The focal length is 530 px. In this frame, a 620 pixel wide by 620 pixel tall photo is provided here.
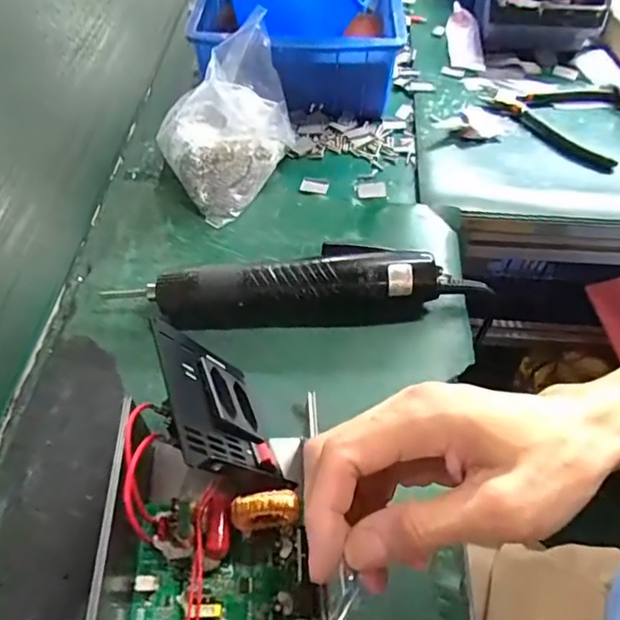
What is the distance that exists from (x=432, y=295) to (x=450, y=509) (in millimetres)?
199

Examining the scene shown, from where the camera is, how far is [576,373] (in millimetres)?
1094

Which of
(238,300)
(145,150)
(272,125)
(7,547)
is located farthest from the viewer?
(145,150)

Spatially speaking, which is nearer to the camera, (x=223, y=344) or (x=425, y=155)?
(x=223, y=344)

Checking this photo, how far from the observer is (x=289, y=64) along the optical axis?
49.1cm

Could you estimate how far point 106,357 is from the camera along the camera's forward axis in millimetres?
361

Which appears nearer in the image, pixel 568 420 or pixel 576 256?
pixel 568 420

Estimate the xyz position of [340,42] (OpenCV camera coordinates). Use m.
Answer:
(0.026, -0.231, 0.451)

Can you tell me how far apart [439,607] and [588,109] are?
47.7 centimetres

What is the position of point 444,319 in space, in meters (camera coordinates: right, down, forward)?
(0.097, 0.007, 0.390)

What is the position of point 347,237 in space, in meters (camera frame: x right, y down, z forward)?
(0.030, -0.060, 0.437)

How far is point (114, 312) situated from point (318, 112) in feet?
0.92

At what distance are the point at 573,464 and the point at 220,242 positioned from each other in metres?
0.30

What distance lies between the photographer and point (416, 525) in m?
0.21

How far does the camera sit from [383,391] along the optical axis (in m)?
0.36

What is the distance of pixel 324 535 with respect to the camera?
20.7 cm

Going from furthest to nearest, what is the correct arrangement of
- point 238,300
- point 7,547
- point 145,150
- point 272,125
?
point 145,150 → point 272,125 → point 238,300 → point 7,547

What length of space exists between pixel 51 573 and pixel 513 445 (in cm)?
24.6

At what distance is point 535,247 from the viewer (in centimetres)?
48.2

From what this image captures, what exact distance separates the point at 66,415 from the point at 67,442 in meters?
0.02

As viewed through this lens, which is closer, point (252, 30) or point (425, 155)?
point (252, 30)

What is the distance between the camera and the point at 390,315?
1.256 ft

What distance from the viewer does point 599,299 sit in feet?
3.02
